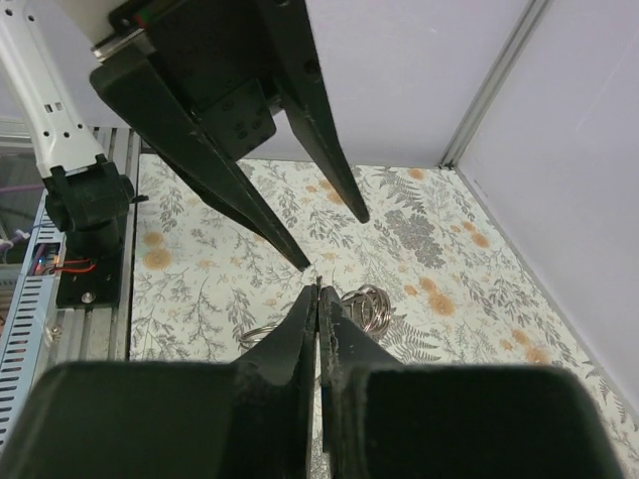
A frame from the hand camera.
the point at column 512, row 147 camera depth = 33.2 in
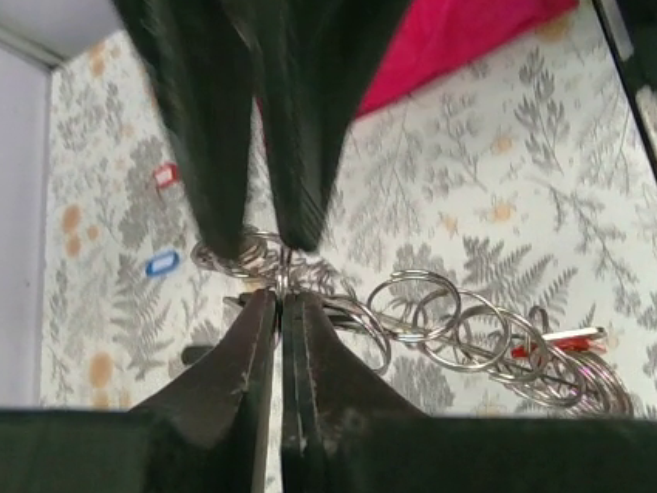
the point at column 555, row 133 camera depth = 19.0 in
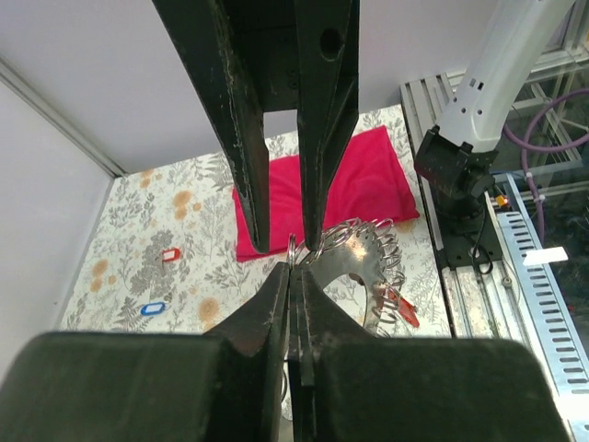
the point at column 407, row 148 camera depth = 25.0 in
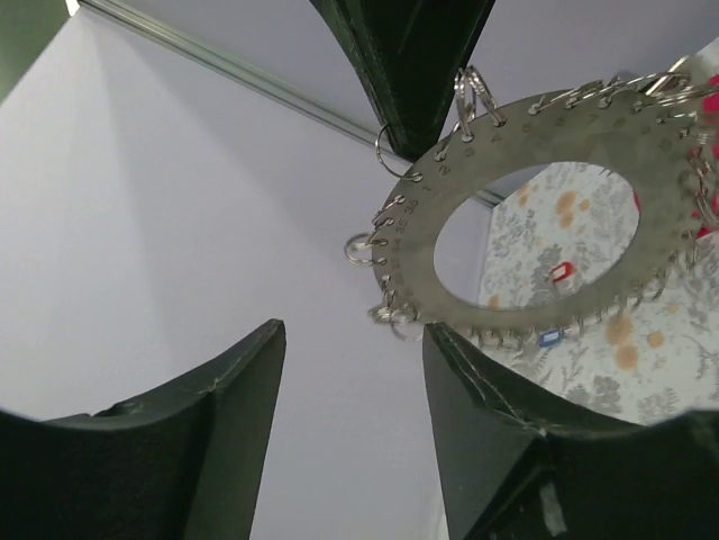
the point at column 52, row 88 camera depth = 29.6 in
